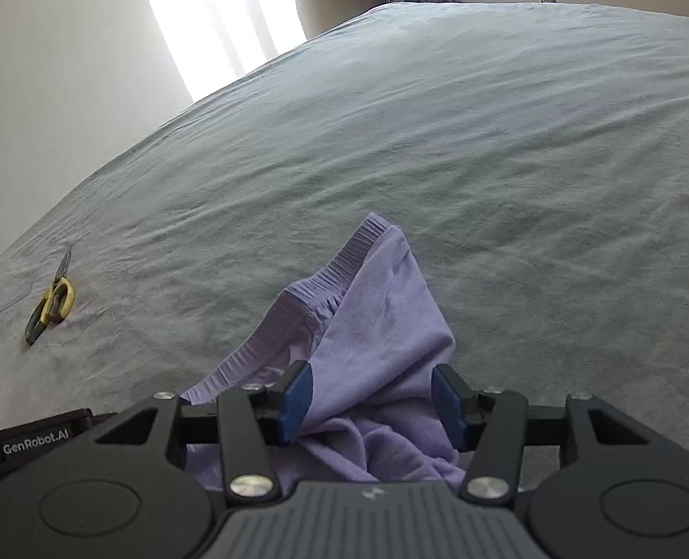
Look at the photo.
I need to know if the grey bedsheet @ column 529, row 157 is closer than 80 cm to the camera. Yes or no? yes
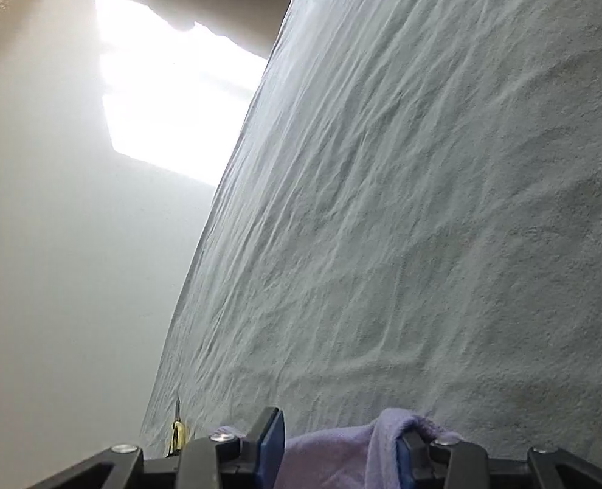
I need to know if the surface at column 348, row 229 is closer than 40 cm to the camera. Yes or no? yes
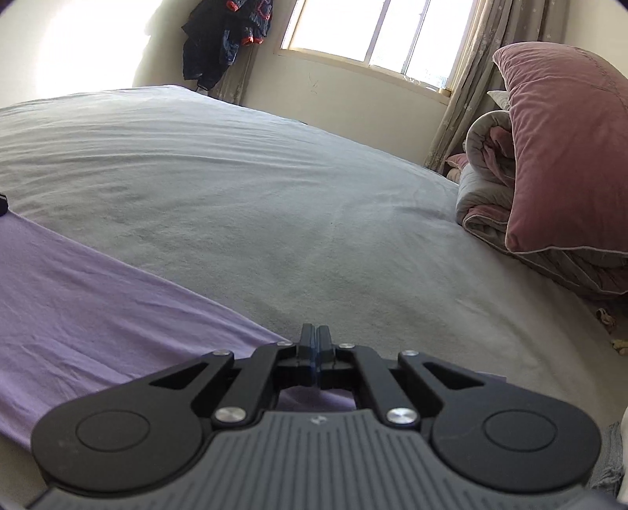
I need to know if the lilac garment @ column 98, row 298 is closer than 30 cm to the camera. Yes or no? yes
